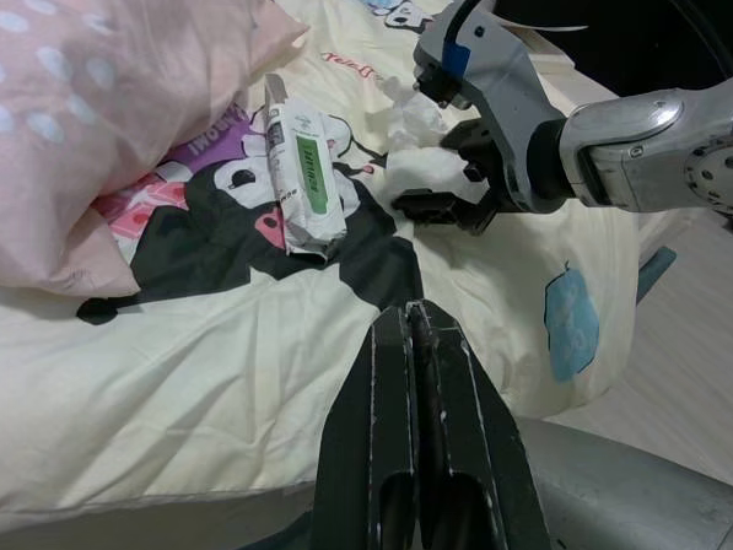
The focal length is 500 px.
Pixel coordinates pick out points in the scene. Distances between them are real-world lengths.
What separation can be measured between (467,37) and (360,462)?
0.26 metres

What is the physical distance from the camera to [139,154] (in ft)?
0.92

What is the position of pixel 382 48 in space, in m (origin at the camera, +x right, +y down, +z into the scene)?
(0.019, -0.261, 0.576)

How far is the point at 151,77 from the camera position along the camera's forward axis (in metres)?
0.28

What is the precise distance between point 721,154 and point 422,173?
0.591 feet

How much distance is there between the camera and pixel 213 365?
0.786 feet

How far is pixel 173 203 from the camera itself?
0.29m

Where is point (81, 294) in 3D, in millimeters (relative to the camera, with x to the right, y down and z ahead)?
(-121, 8, 214)

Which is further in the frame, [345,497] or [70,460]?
[70,460]

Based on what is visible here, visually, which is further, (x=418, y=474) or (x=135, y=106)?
(x=135, y=106)

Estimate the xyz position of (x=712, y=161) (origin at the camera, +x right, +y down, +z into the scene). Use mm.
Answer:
(163, -53, 234)

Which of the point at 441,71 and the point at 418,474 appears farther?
the point at 441,71

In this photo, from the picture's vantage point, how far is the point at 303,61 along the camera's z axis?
480 millimetres

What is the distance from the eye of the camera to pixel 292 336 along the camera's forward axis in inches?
10.31

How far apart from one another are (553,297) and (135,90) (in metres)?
0.32

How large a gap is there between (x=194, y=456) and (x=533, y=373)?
0.833ft

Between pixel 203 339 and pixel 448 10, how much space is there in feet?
0.71

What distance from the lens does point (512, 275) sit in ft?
1.25

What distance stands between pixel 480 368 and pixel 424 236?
0.29m

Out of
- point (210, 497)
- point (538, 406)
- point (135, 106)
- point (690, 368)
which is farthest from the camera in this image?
point (690, 368)

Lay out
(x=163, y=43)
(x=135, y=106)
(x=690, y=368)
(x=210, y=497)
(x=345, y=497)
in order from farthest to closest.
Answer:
(x=690, y=368) → (x=163, y=43) → (x=135, y=106) → (x=210, y=497) → (x=345, y=497)

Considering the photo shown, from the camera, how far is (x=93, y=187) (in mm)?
237

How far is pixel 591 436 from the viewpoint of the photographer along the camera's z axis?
327 mm
